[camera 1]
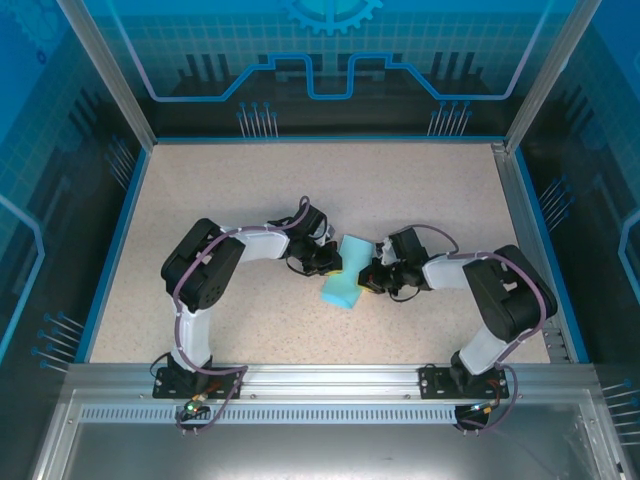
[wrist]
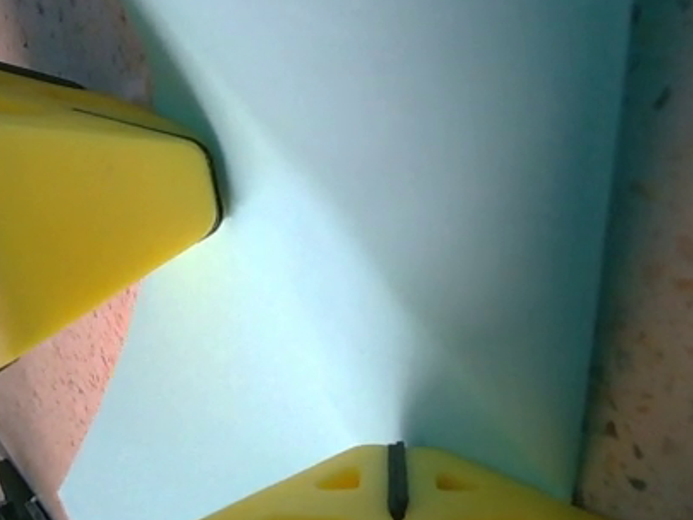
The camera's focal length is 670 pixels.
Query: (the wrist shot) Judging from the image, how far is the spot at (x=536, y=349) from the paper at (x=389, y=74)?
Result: 3.4 cm
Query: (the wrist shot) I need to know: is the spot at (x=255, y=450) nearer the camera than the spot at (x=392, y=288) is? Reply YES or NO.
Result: NO
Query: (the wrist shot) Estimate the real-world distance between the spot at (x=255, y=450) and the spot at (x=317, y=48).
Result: 8.9 cm
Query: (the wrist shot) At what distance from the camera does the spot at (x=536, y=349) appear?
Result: 6.9 cm
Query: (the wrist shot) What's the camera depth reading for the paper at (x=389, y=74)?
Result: 7.3 cm
